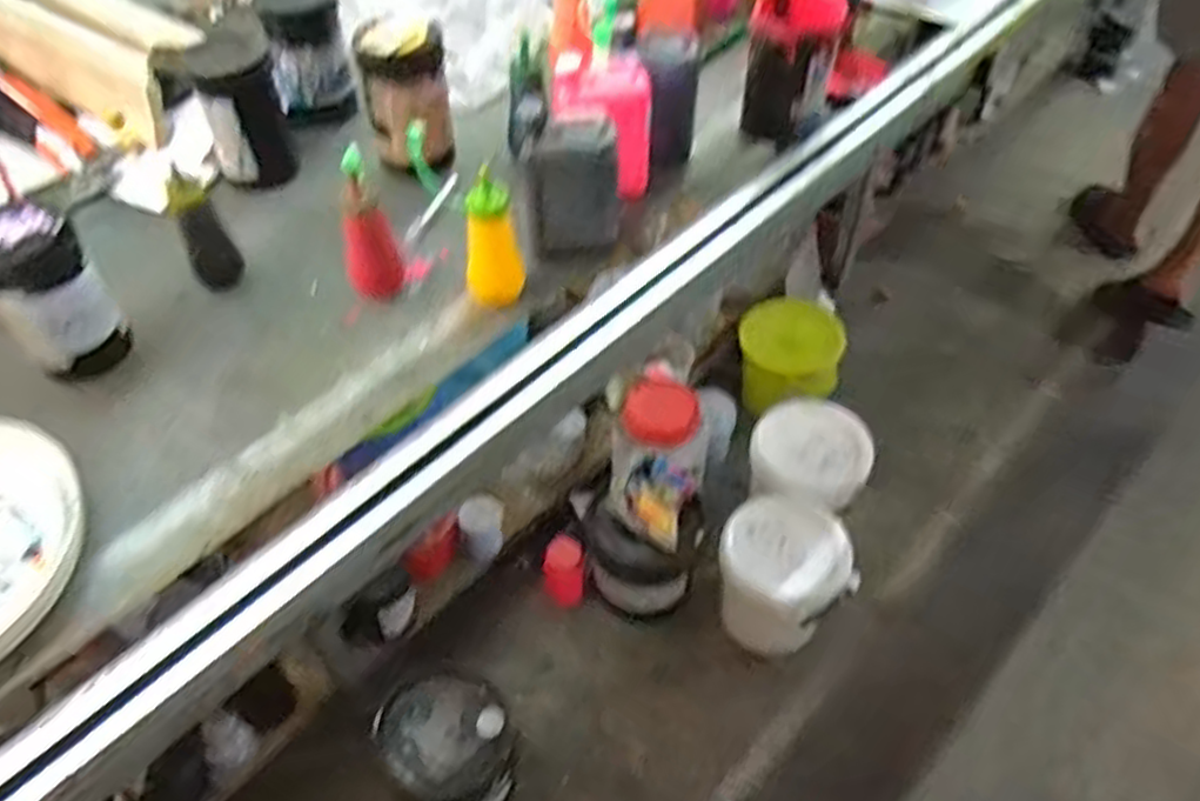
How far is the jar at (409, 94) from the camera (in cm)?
108.0
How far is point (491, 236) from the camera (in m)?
0.889
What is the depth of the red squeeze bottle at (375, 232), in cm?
94.6
